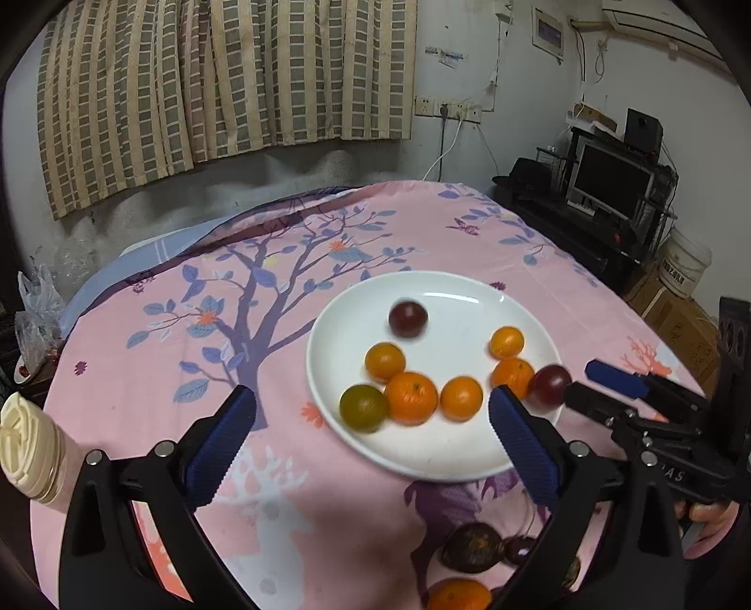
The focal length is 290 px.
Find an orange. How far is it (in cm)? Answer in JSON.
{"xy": [410, 392], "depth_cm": 21.8}
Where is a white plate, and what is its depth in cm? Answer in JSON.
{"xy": [465, 310], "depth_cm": 34.2}
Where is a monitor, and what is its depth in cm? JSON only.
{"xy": [603, 179], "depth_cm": 97.4}
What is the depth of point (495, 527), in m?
0.163
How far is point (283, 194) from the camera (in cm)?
99.8
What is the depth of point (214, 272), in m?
0.397
